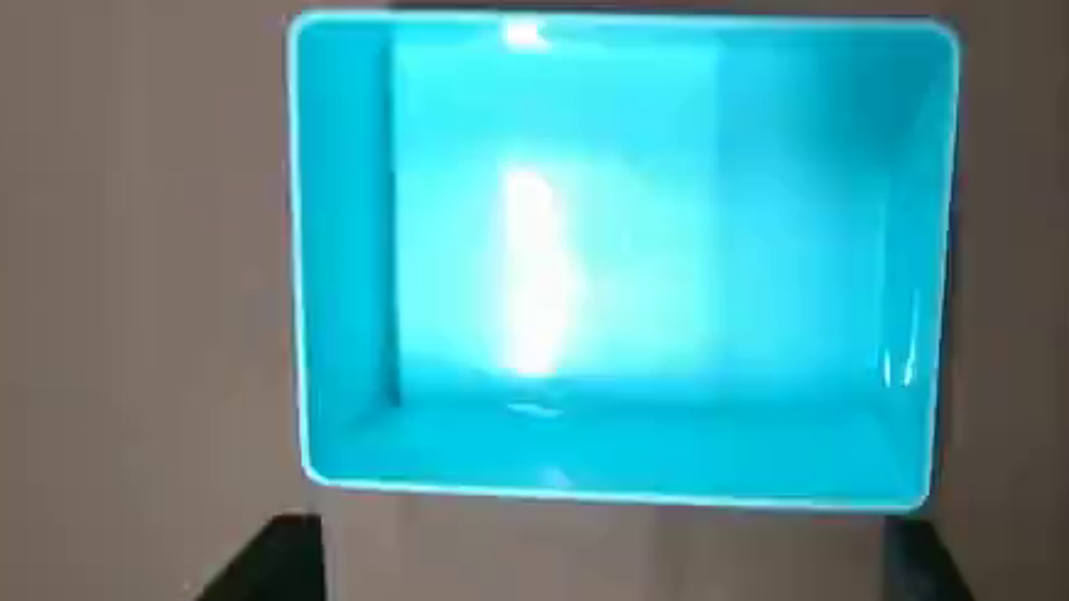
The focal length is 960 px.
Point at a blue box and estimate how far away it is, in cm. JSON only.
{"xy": [619, 256], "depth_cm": 56.9}
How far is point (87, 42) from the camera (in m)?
0.567
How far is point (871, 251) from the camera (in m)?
0.563
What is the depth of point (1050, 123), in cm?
54.7
